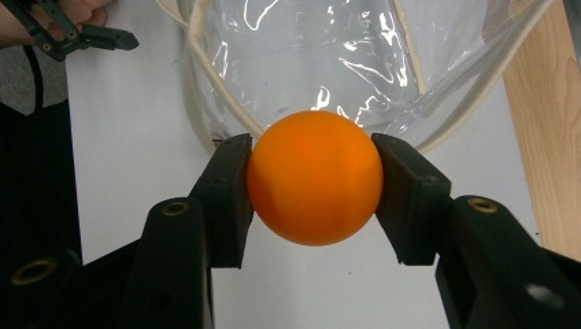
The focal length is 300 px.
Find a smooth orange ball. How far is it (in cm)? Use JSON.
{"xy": [315, 172], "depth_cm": 8.6}
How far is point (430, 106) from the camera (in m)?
0.33
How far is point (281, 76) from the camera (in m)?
0.34
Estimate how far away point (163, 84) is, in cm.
34.7
